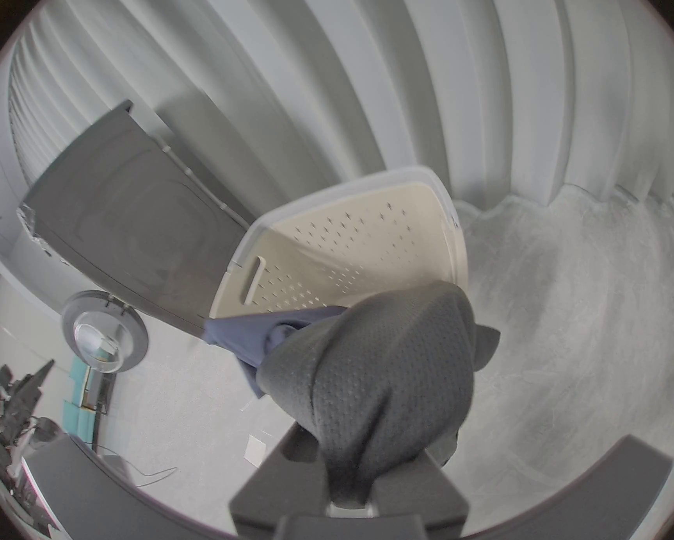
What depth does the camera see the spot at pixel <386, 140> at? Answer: Approximately 0.503 meters
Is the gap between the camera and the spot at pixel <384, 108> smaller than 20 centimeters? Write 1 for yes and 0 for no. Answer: 0
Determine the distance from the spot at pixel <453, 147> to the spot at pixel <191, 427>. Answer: Approximately 1.473 meters
